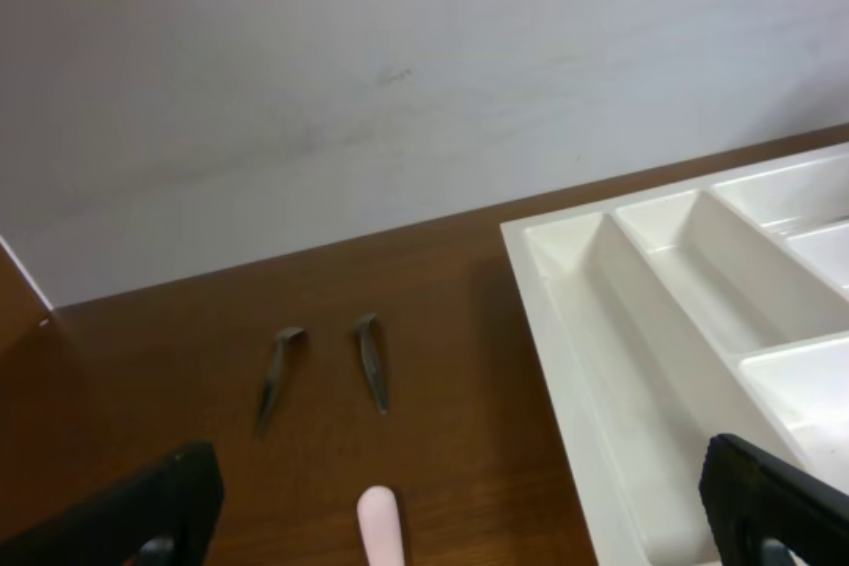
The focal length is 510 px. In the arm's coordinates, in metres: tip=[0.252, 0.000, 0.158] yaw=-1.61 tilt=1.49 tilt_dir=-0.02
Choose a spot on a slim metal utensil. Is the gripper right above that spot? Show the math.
Slim metal utensil: at (363, 327)
Going straight down, the gripper lands: below the picture
Error right in the picture ≈ -0.129 m
Error up in the picture ≈ 0.301 m
Picture right, in the arm's axes = (cos(yaw), sin(yaw)) = (cos(-1.61), sin(-1.61)) = (-0.039, -0.999)
Picture up, in the arm's axes = (-sin(yaw), cos(yaw)) = (0.999, -0.039)
Move = error right × picture right + error up × picture up = -0.129 × (-0.039, -0.999) + 0.301 × (0.999, -0.039) = (0.306, 0.117) m
Goal = tip + move = (0.252, 0.000) + (0.306, 0.117) = (0.558, 0.117) m
Distance to move = √(0.306² + 0.117²) = 0.328 m
Lined up (within 0.02 m)? 0.328 ≥ 0.02, so no
